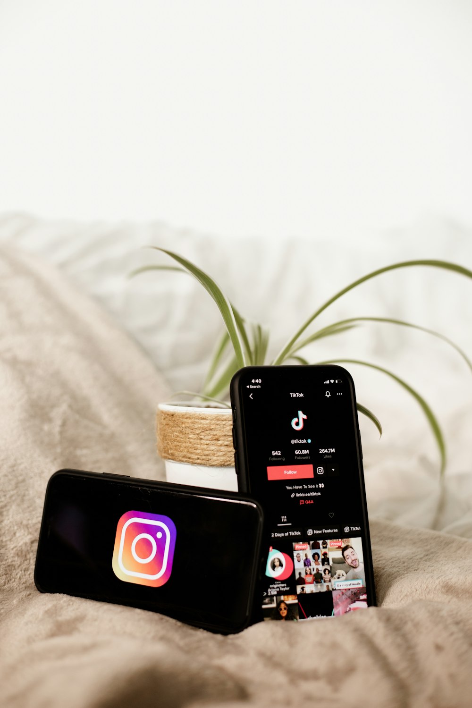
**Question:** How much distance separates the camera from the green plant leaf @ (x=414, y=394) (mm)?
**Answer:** The depth is 526 millimeters.

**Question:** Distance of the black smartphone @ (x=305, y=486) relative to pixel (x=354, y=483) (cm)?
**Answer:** Around 3.0 centimeters, point to point.

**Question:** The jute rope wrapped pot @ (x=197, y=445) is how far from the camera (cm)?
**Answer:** It's roughly 43.2 centimeters from the lens.

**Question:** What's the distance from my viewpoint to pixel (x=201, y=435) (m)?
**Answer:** Around 0.430 meters.

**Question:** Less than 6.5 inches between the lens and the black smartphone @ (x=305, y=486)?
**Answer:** Nope

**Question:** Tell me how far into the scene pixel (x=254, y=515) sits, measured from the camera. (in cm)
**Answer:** Roughly 36.6 centimeters from the viewpoint.

